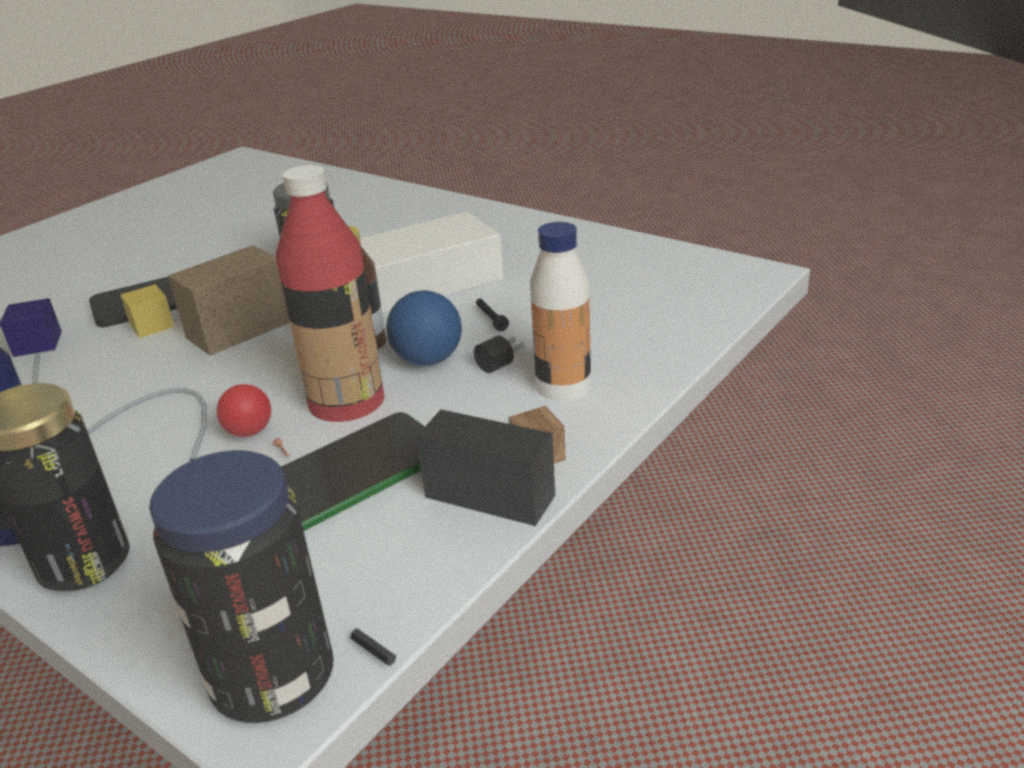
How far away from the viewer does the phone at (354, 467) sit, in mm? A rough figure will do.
692
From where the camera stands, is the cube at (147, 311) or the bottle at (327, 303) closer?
bottle
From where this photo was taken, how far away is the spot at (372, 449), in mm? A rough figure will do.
710
